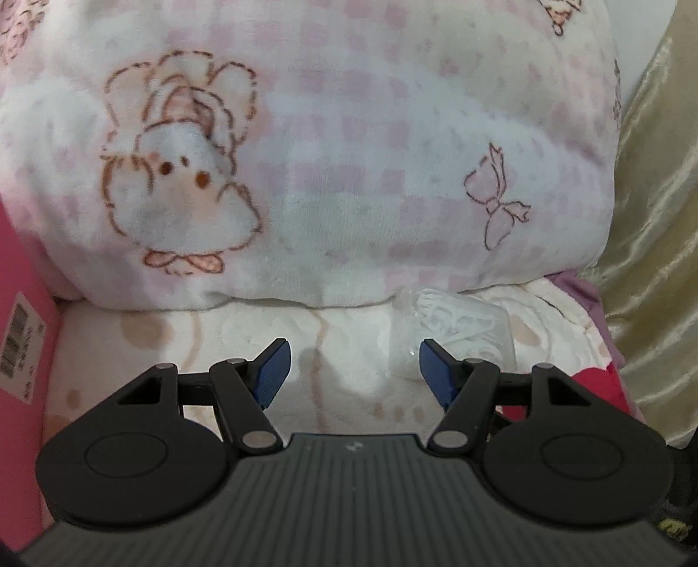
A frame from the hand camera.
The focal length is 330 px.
the surface at (569, 169) distance from lens:
23.3 centimeters
depth reading for the surface at (371, 39):
16.0 centimeters
the surface at (75, 217)-the surface at (534, 284) closer to camera:
the surface at (75, 217)
